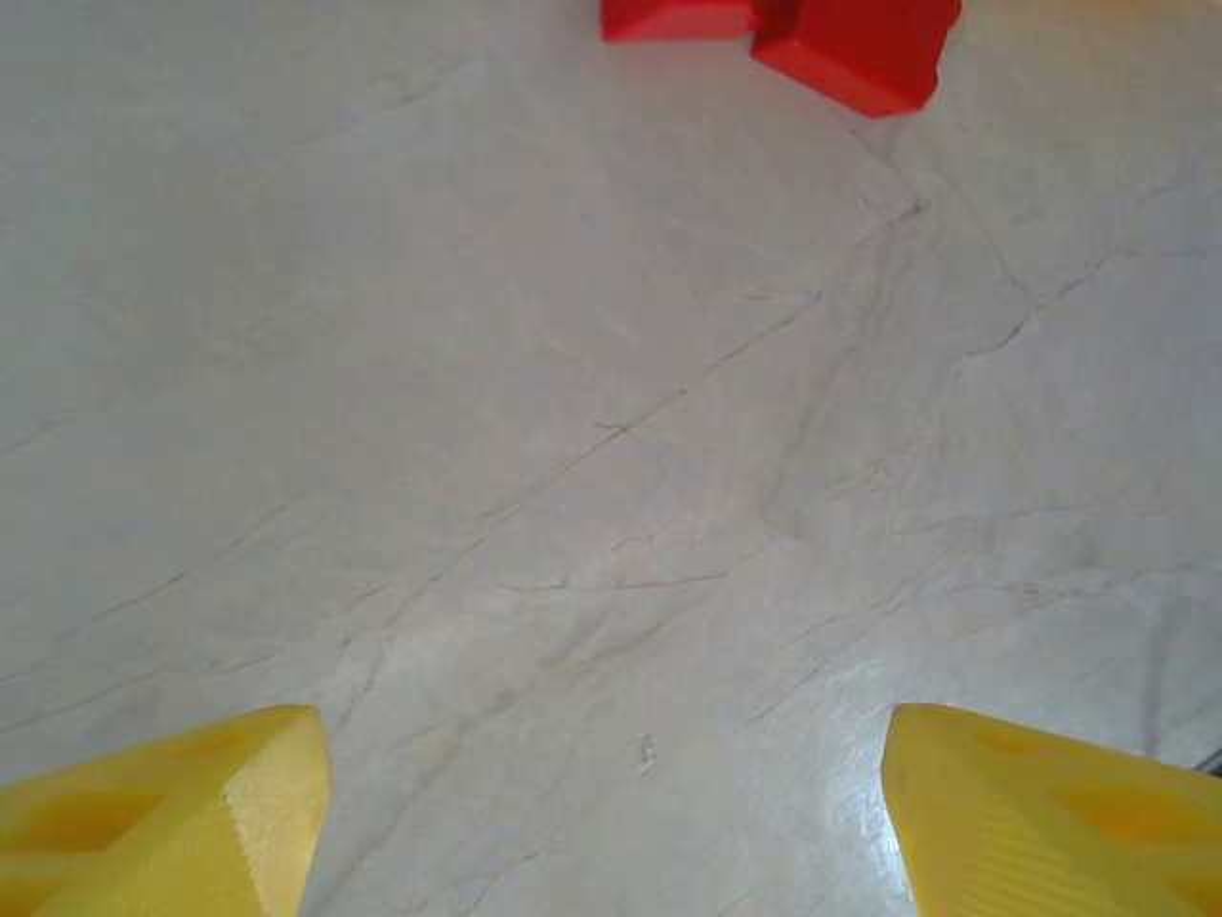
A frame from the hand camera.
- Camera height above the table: 0.152 meters.
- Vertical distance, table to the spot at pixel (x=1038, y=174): 0.000 meters.
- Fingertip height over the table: 0.080 meters.
